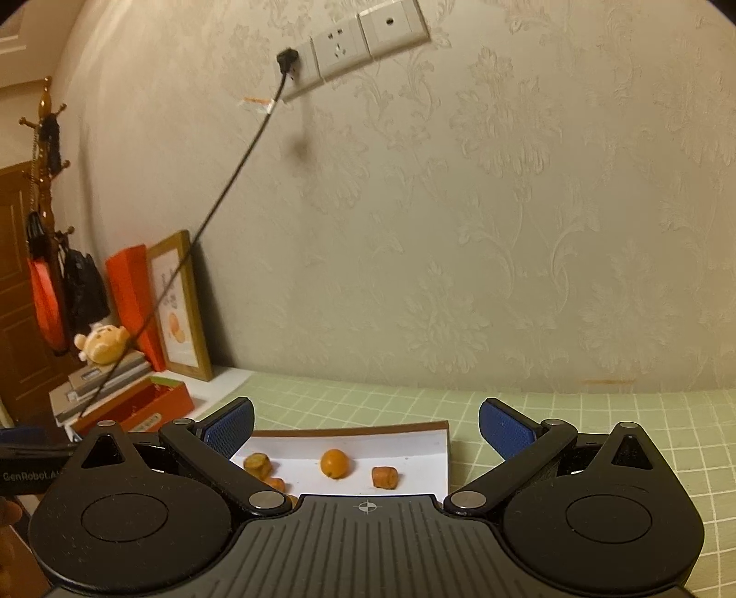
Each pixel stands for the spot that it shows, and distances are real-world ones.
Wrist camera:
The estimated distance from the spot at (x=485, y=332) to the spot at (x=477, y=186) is 19 cm.
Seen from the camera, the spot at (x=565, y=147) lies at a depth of 31 cm.
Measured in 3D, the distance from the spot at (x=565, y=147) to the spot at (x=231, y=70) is 59 cm.
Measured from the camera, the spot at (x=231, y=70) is 49 cm away.
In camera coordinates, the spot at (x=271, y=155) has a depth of 52 cm.
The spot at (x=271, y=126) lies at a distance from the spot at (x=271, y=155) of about 5 cm.
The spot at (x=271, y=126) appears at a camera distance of 50 cm.
